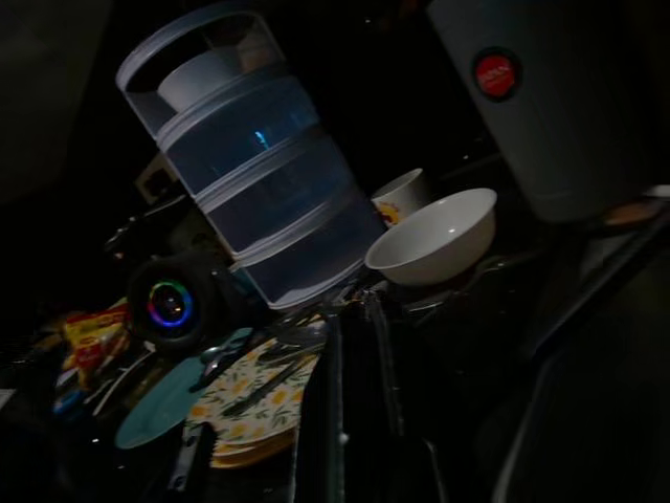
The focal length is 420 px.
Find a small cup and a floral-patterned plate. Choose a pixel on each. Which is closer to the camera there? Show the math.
Small cup: at (403, 196), depth: about 57.0 cm
Floral-patterned plate: at (273, 416), depth: about 31.8 cm
Comparison: 31.8 < 57.0
Closer: floral-patterned plate
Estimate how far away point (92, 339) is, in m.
1.003
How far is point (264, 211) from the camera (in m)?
0.603
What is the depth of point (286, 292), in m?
0.648
